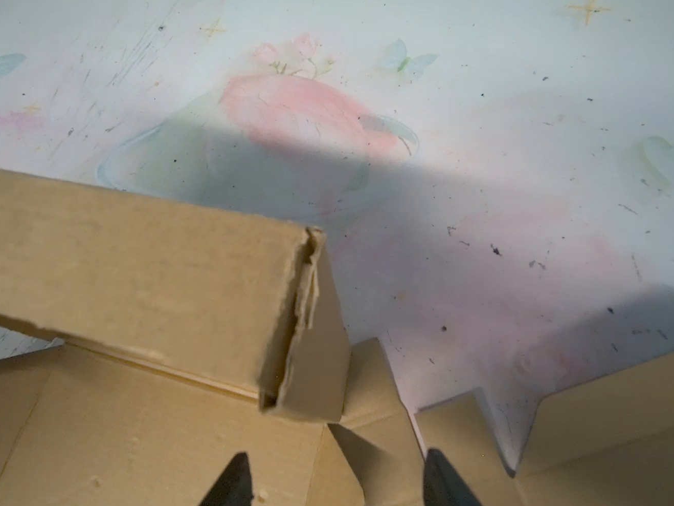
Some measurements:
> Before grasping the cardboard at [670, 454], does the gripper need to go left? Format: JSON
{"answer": false}
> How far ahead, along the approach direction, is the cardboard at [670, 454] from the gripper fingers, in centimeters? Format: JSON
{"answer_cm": 5.5}
